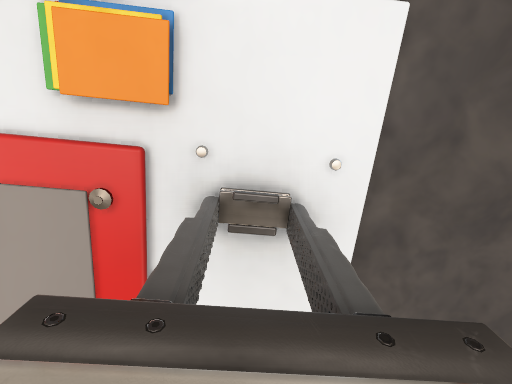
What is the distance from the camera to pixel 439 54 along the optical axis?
7.43 inches

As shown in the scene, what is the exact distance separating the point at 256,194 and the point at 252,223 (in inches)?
0.98

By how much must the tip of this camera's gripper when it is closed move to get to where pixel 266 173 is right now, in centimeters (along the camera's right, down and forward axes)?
(1.0, -3.1, -0.5)

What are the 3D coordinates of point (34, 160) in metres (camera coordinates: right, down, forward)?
(-0.155, -0.022, 0.187)

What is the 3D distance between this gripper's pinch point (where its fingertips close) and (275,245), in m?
0.035

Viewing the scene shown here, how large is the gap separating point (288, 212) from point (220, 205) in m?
0.051

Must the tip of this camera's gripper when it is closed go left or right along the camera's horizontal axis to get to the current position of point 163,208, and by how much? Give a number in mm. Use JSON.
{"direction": "left", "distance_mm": 70}

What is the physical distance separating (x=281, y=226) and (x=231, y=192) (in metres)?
0.046

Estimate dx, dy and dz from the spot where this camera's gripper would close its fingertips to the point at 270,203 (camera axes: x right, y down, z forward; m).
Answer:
(0.012, -0.009, -0.014)

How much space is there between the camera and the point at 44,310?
0.067 meters

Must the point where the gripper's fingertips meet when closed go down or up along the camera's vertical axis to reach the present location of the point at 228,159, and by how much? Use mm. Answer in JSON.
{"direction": "up", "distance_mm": 42}

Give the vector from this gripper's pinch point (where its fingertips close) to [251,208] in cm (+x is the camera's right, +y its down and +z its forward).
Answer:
(-0.1, -0.5, -0.9)

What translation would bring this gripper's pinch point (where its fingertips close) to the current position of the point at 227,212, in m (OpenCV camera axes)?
(-0.019, -0.002, -0.008)

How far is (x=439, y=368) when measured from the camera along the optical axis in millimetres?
62

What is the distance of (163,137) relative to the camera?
19.3 centimetres

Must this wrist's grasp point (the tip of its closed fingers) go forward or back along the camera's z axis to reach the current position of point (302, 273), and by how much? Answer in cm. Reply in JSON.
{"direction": "back", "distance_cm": 5.7}

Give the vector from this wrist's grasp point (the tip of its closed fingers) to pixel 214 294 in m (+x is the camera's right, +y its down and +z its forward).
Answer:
(-0.034, 0.072, 0.025)

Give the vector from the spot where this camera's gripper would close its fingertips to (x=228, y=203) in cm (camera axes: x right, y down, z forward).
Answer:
(-1.8, -0.9, -1.0)

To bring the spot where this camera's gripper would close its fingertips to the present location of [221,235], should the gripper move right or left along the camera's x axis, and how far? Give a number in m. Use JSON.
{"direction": "left", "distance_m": 0.026}

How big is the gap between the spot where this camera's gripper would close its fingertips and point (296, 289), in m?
0.082
